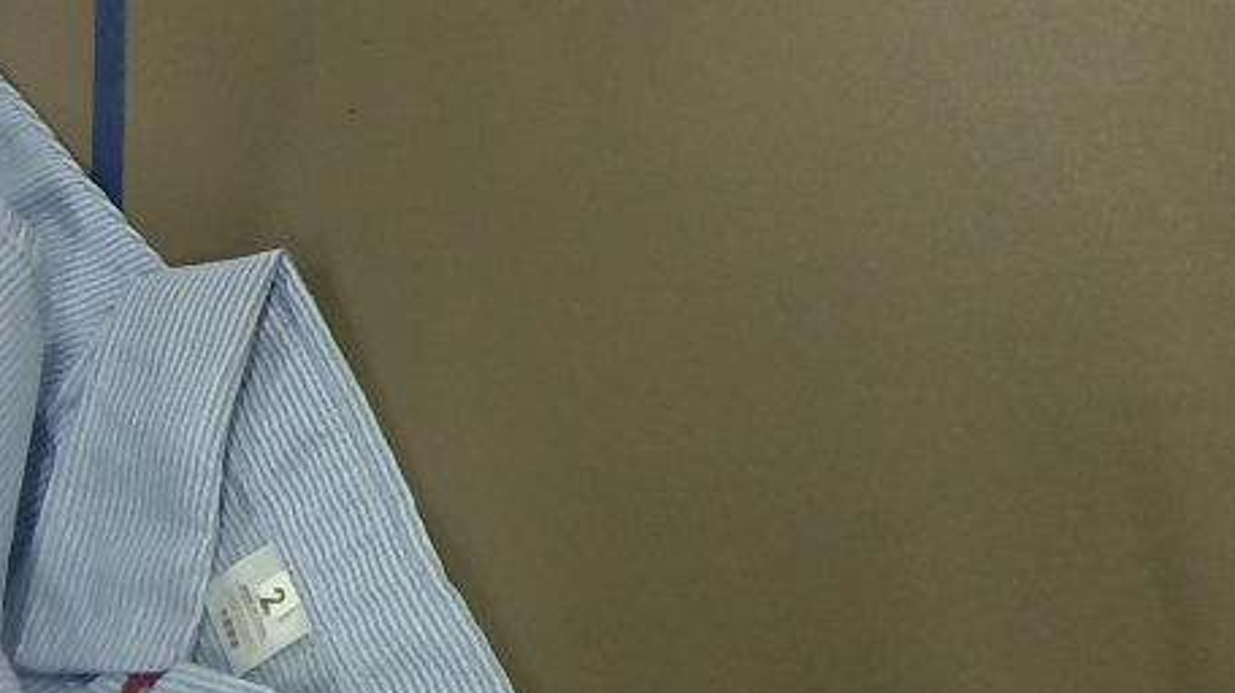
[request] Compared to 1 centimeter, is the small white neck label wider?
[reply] Yes.
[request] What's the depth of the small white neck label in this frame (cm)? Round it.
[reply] Maybe 32 centimeters.
